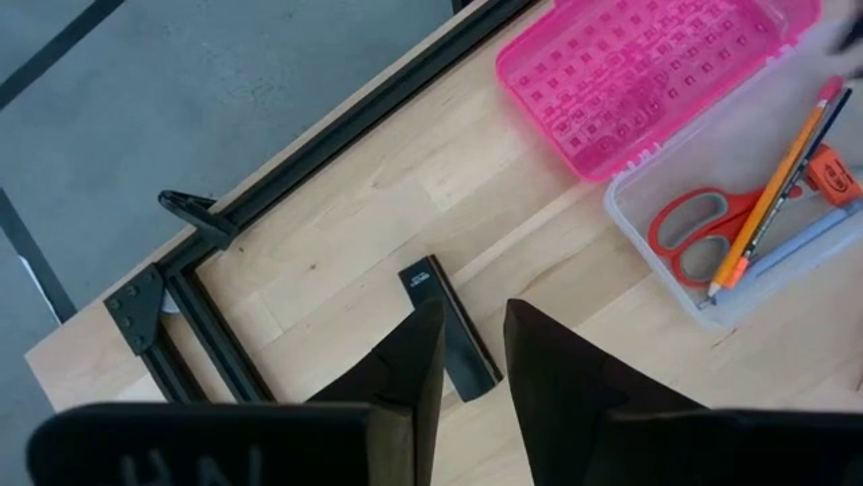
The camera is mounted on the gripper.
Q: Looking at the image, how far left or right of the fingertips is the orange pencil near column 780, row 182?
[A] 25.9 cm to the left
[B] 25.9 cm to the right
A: [B]
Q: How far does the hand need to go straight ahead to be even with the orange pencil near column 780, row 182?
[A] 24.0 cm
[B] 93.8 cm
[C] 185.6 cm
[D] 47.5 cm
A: [A]
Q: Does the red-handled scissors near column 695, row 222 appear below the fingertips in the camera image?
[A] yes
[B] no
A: [B]
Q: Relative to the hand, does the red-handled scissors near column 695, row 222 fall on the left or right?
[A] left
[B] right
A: [B]
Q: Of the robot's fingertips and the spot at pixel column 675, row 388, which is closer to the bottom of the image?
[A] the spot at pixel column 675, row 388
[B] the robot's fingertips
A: [A]
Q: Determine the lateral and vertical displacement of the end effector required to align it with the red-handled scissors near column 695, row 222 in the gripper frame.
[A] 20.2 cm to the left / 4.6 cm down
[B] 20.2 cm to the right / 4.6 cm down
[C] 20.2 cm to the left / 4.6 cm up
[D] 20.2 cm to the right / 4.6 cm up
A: [B]
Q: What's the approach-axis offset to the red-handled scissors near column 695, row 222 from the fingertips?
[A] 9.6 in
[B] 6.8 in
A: [A]
